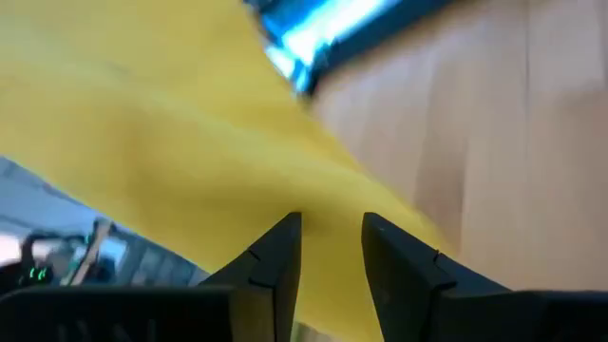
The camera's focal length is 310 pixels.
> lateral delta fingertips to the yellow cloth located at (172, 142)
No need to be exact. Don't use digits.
Left six centimetres
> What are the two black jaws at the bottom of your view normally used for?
They are normally used for gripping and holding objects.
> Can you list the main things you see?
Two black gripper fingers, yellow cloth-like material, a shiny dark object, a wood-like surface, and a blurry background with small green lights
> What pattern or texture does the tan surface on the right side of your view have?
Wood-like planks or grain
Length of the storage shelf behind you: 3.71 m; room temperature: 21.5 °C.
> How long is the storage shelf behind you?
3.71 m
